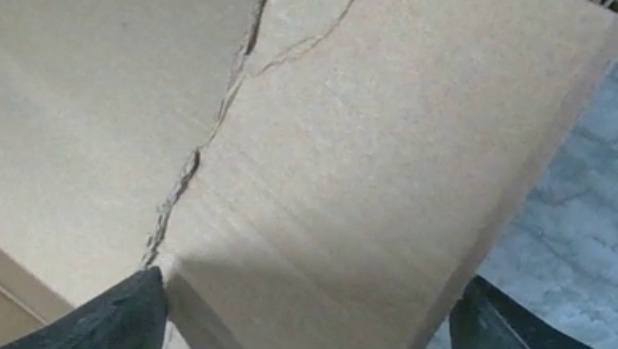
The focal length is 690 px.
Prompt: What's the depth of point x=110, y=215 in this frame (cm)? Just the number.
Response: 22.1

Prompt: Could you figure out which of point x=260, y=193 and point x=123, y=145 is farther away?
Response: point x=123, y=145

Prompt: Between point x=37, y=115 and point x=110, y=215, how far is it (cm)? Just the number.
Response: 4.1

Prompt: Checking: how far is point x=265, y=98 from my camera right now (cm)? Just the number.
Response: 12.9

Prompt: does point x=85, y=254 sit further than 30 centimeters away from the lens
(yes/no)
Response: No

